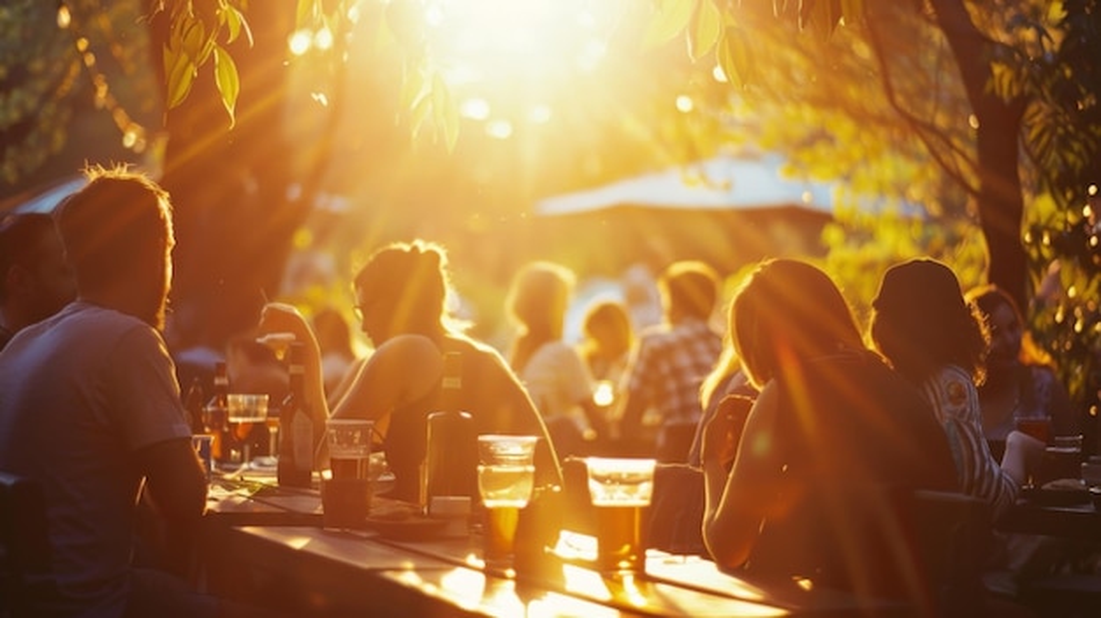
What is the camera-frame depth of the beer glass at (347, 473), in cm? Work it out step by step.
Edge pixels: (349, 419), (345, 526)
Actual span across the line of sight ≈ 28.7 cm
Span in pixels = √((349 - 345)² + (526 - 419)²) = 107 px
Focal length ≈ 1820 px
Depth = focal length · actual span / span in pixels = 1820 · 28.7 / 107 = 488.2 cm
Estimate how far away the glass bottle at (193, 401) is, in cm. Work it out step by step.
Edge pixels: (192, 376), (200, 433)
Actual span across the line of sight ≈ 23.6 cm
Span in pixels = √((200 - 192)² + (433 - 376)²) = 58 px
Depth = focal length · actual span / span in pixels = 1820 · 23.6 / 58 = 740.6 cm
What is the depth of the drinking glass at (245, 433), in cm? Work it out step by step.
Edge pixels: (247, 394), (247, 463)
Actual span across the line of sight ≈ 26.7 cm
Span in pixels = 463 - 394 = 69 px
Depth = focal length · actual span / span in pixels = 1820 · 26.7 / 69 = 704.3 cm
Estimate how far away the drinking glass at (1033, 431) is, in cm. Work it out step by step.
Edge pixels: (1015, 428), (1050, 428)
Actual span across the line of sight ≈ 12.3 cm
Span in pixels = 1050 - 1015 = 35 px
Depth = focal length · actual span / span in pixels = 1820 · 12.3 / 35 = 639.6 cm
